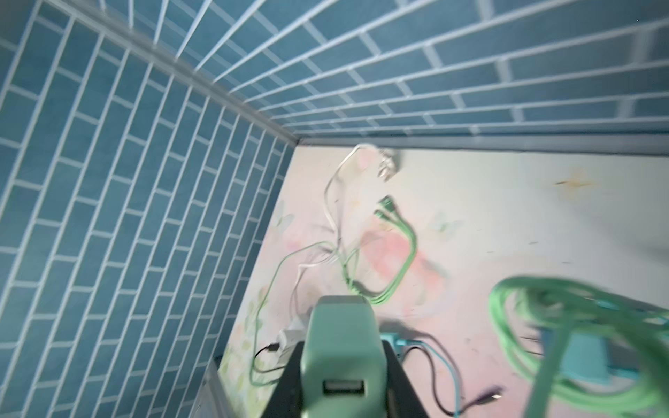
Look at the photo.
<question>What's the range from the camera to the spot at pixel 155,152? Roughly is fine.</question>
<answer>Roughly 57cm</answer>
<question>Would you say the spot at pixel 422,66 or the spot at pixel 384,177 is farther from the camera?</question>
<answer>The spot at pixel 384,177</answer>
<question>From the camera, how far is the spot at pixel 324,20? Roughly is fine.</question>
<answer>Roughly 27cm</answer>
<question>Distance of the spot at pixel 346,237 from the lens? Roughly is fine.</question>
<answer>Roughly 50cm</answer>
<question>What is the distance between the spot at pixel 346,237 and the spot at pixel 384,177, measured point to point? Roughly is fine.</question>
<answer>Roughly 14cm</answer>
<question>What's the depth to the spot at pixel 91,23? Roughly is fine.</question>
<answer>Roughly 46cm</answer>
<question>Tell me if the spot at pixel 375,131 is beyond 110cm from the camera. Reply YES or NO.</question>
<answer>NO</answer>
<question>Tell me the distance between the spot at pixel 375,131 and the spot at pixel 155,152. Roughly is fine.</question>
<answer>Roughly 53cm</answer>
